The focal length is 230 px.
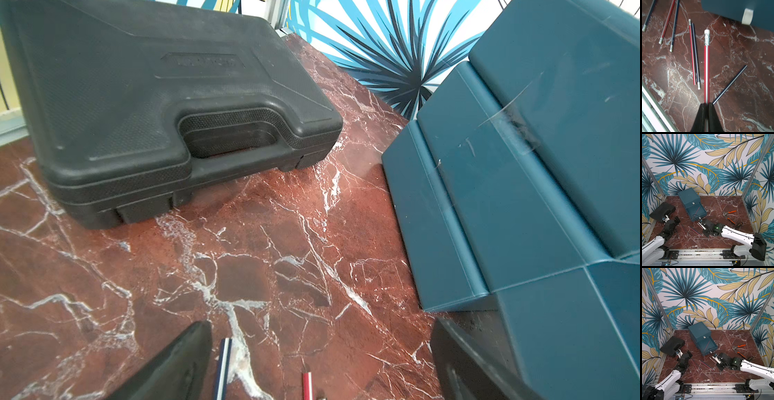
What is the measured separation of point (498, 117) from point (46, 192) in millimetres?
350

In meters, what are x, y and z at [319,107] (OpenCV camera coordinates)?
(0.000, -0.092, 0.245)

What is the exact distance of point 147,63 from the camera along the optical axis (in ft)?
0.591

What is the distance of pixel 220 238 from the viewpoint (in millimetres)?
201

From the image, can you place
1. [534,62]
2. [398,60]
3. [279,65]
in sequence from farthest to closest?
[398,60], [279,65], [534,62]

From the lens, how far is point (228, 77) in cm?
21.0

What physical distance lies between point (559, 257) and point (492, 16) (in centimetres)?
38.3

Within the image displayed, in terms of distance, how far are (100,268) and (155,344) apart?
0.063m

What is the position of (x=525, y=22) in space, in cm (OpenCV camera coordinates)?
(16.0, -12.9, 17.8)

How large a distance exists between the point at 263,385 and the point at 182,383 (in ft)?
0.348

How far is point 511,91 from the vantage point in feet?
0.606

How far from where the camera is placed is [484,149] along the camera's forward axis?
20.0cm

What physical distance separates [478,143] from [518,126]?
3.0 cm

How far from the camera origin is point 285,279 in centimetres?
20.7

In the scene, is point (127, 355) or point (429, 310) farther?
point (429, 310)

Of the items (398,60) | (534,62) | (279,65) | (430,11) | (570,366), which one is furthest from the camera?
(398,60)

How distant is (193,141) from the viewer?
0.200 m

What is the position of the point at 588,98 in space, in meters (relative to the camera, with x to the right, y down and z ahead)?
(0.168, -0.060, 0.144)

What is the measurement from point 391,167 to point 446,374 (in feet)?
0.818

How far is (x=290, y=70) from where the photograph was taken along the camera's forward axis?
25.7 cm

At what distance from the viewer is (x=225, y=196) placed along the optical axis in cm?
22.3

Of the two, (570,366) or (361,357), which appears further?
(361,357)
